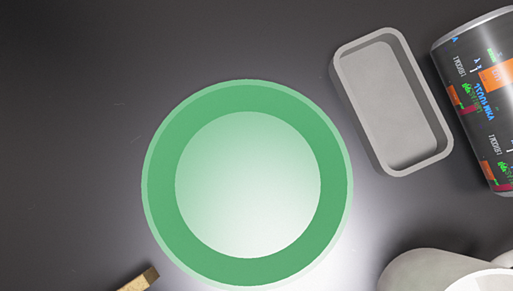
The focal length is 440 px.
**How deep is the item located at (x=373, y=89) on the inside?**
2.0cm

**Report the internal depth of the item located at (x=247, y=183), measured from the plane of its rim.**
1.4cm

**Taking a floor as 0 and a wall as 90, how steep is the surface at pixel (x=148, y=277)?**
89 deg

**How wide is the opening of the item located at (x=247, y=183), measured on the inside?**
15.0cm

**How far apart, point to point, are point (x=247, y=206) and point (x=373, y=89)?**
13.6cm

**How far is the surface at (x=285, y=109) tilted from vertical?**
51 deg

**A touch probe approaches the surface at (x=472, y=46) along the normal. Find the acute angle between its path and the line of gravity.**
40 deg

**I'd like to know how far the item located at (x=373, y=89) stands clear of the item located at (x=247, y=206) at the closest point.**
1.6cm

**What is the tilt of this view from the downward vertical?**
5 deg

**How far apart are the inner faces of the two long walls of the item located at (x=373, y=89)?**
4.9cm

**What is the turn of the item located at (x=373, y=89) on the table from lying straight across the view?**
66 deg

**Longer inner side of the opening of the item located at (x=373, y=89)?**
9.9cm

